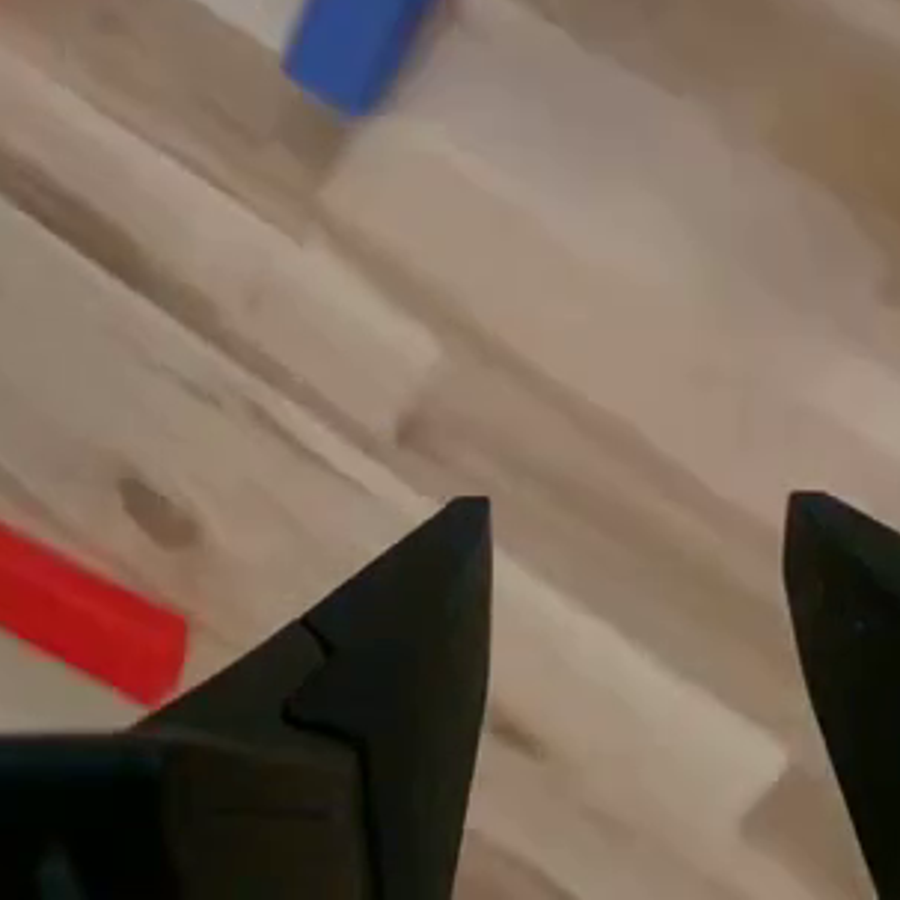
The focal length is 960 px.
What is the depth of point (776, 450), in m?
0.245
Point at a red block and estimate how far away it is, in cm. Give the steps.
Pixel: (22, 586)
Opposite edges: (43, 648), (85, 569)
Span in the image = √((85 - 43)² + (648 - 569)²) = 89 px
True span ≈ 3.1 cm
Distance = focal length × true span / span in the image = 960 × 3.1 / 89 = 33.4 cm
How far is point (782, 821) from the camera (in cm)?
27.0
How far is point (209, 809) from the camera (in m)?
0.040
